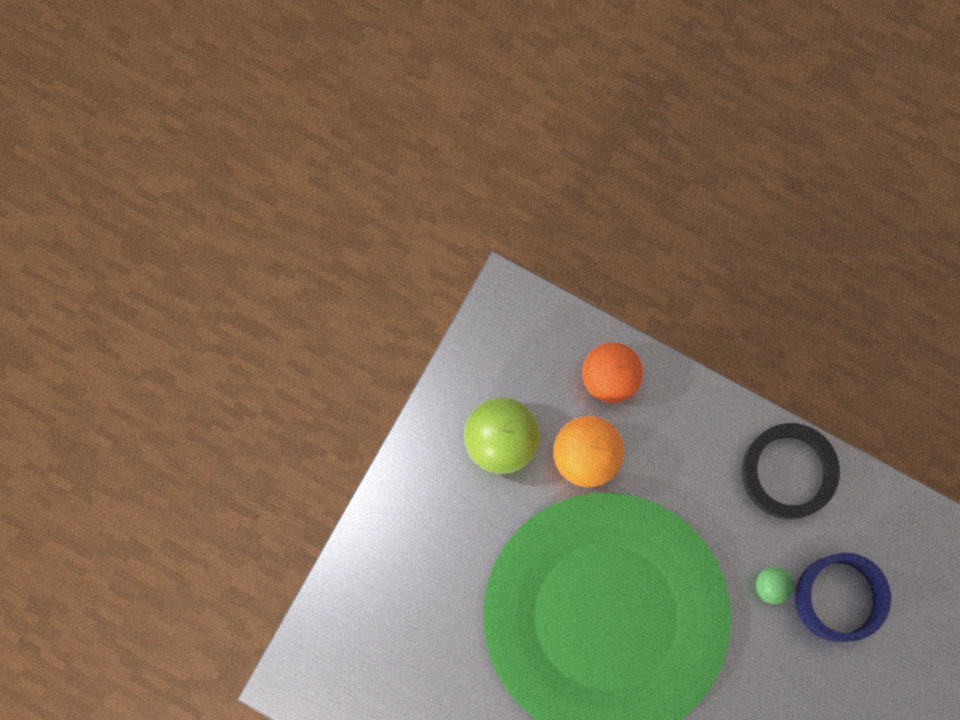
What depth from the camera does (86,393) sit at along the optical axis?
2.650 metres

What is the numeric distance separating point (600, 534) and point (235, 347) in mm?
966

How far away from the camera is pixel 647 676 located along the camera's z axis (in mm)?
1846

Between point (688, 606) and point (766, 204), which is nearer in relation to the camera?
point (688, 606)

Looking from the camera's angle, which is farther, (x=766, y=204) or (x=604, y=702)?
(x=766, y=204)

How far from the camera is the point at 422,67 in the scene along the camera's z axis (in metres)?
2.744

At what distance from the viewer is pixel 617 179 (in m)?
2.714

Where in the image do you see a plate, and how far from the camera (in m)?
(606, 612), 1.858 m

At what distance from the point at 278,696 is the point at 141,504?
844 millimetres

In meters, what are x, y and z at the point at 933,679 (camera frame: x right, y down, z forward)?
(0.486, 0.343, 1.851)

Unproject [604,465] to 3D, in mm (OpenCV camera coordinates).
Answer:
(132, 112, 1825)

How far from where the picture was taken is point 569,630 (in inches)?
72.99

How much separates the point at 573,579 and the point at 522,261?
3.001 ft

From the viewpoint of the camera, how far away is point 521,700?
1.830 metres

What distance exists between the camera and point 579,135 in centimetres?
272.6

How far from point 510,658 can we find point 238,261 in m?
1.052

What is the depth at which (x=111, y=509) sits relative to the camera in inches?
103.12
